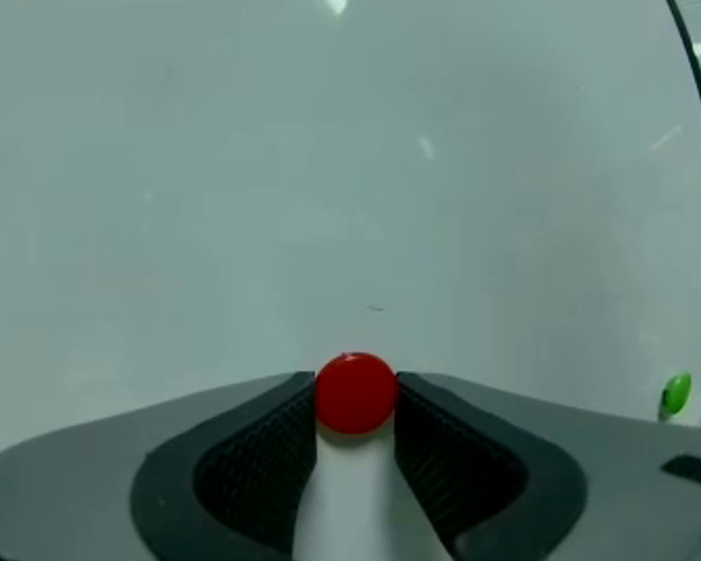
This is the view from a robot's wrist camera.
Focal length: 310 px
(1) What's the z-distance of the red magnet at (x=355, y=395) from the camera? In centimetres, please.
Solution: approx. 10.5 centimetres
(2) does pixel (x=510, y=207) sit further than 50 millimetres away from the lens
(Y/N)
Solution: Y
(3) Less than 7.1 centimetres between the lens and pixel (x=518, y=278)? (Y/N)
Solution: N
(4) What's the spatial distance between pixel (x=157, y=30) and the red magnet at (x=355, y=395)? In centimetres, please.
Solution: approx. 16.0 centimetres
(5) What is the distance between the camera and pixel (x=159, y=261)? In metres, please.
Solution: approx. 0.101 metres
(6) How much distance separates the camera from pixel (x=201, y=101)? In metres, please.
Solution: approx. 0.098 metres
